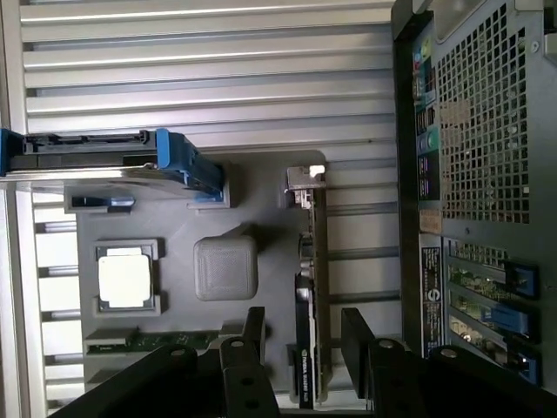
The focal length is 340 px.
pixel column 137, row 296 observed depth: 0.280 m.
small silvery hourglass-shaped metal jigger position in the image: Small silvery hourglass-shaped metal jigger not visible.
